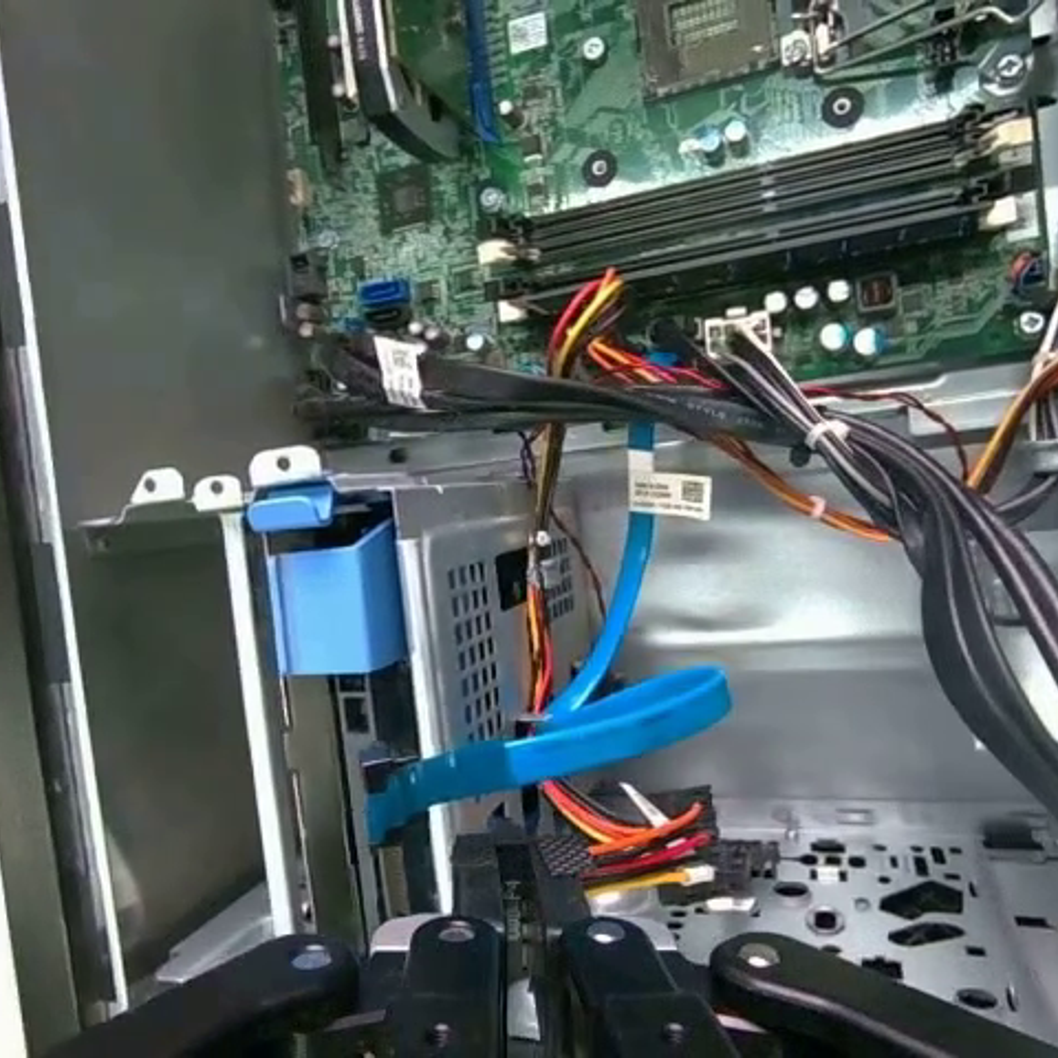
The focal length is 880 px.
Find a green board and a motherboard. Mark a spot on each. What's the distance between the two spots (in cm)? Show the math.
Green board: pixel (389, 219), depth ≈ 32.0 cm
Motherboard: pixel (814, 164), depth ≈ 25.9 cm
Difference across the image ≈ 13.2 cm
Depth difference = 32.0 − 25.9 = 6.1 cm
Distance = √(difference across the image² + depth difference²) = √(13.2² + 6.1²) = 14.5 cm
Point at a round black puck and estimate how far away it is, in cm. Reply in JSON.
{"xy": [845, 104], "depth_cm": 26.1}
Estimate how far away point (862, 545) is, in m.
0.285
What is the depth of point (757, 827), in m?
0.299
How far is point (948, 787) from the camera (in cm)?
28.1
